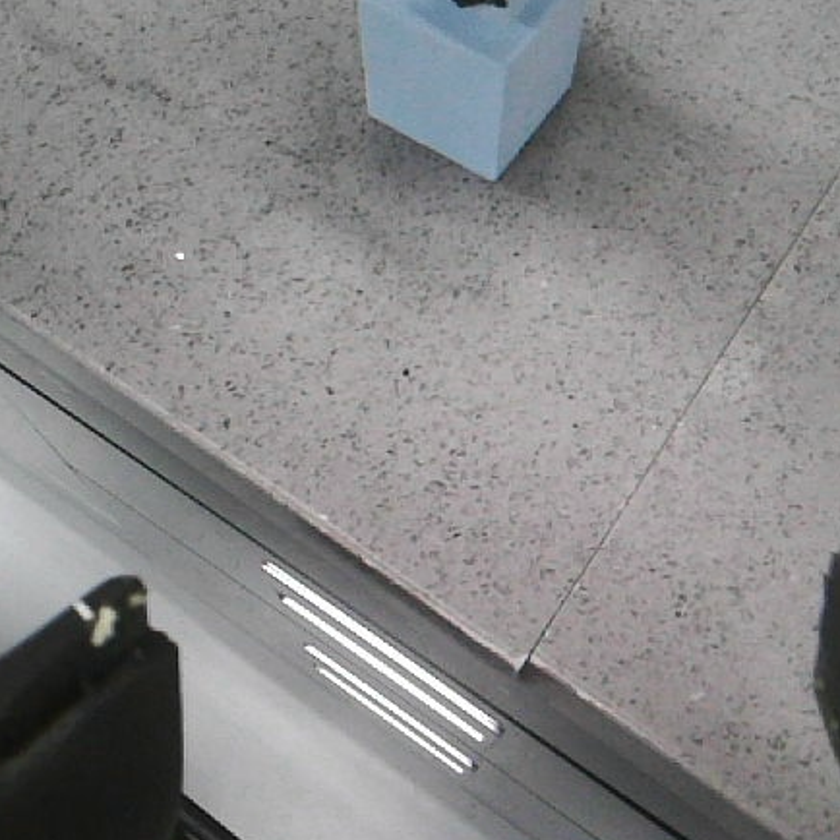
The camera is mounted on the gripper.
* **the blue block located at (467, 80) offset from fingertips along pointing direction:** 9 in
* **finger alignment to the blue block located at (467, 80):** left: 0 in; up: 2 in
